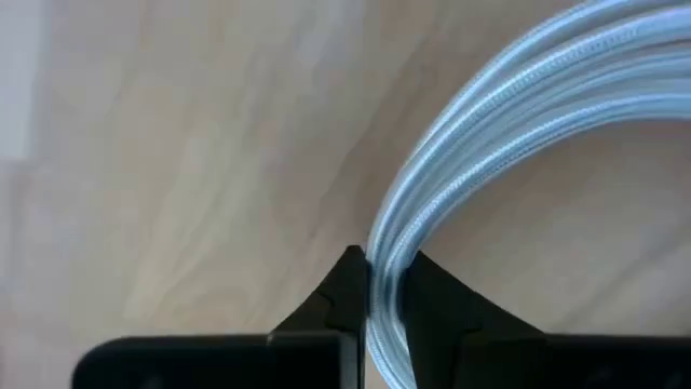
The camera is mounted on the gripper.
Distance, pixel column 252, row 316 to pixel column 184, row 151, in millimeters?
about 69mm
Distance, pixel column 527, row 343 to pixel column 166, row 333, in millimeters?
about 155mm
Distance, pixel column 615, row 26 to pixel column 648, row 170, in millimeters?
about 43mm
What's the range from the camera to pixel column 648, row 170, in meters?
about 0.097m
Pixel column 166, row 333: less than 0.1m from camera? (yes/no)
no
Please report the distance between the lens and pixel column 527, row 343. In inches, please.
about 1.6in
